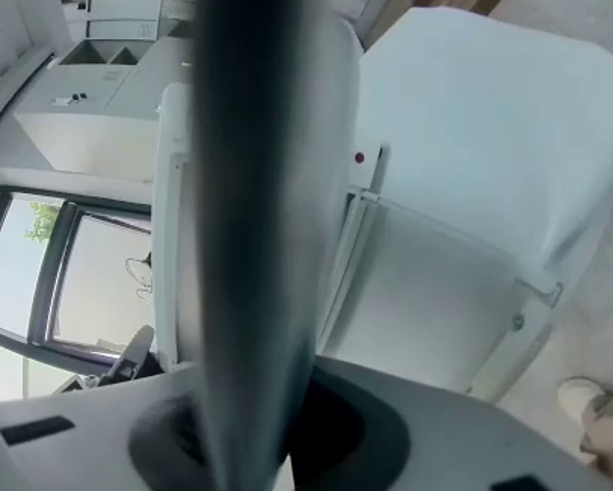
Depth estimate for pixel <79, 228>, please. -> approx. 98.6 cm
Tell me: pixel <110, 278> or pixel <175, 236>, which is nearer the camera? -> pixel <175, 236>
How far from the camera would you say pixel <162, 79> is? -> approx. 64.6 cm
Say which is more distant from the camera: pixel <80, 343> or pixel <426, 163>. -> pixel <80, 343>
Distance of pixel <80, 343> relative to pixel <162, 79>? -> approx. 141.4 cm
